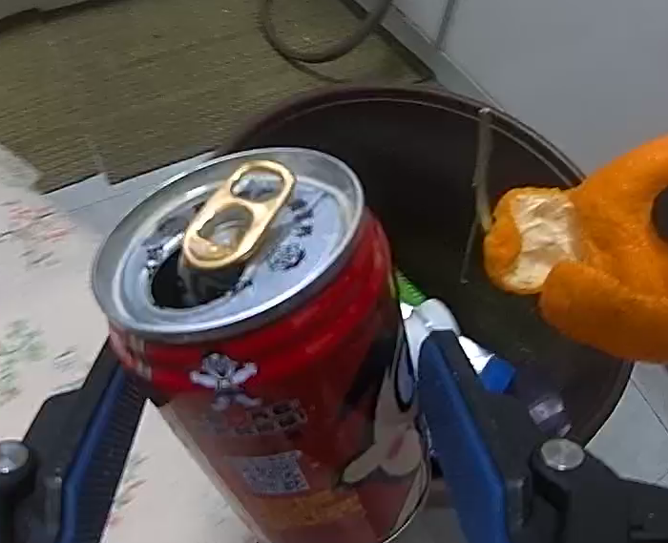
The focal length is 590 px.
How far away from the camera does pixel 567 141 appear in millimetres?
605

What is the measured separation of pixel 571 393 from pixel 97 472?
12.08 inches

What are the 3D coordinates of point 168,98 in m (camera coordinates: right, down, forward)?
(-0.217, -0.225, 0.727)

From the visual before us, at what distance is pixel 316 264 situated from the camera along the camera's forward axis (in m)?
0.09

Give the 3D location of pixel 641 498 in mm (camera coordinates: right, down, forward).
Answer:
(46, 35, 75)

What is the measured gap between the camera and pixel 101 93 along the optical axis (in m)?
0.71

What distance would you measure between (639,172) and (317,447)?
0.479 feet

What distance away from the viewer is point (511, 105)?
2.167ft

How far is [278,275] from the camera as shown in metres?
0.09

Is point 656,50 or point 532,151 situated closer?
point 532,151

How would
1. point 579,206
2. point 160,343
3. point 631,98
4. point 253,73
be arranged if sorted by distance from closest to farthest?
point 160,343
point 579,206
point 631,98
point 253,73

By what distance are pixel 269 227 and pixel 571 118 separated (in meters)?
0.58

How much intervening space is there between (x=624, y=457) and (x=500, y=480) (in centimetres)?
58.8

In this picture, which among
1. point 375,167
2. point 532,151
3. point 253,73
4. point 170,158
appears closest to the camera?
point 532,151

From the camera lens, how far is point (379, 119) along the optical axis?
380 millimetres

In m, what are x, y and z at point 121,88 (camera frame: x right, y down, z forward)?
(-0.285, -0.243, 0.724)

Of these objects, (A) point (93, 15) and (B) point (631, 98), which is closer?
(B) point (631, 98)

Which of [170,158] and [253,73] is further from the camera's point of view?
[253,73]

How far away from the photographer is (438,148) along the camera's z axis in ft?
1.31

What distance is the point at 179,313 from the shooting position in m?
0.09

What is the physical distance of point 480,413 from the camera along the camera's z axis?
9.2 cm

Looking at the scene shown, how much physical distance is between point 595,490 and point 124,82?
2.574 ft

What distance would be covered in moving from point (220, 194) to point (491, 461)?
0.07m
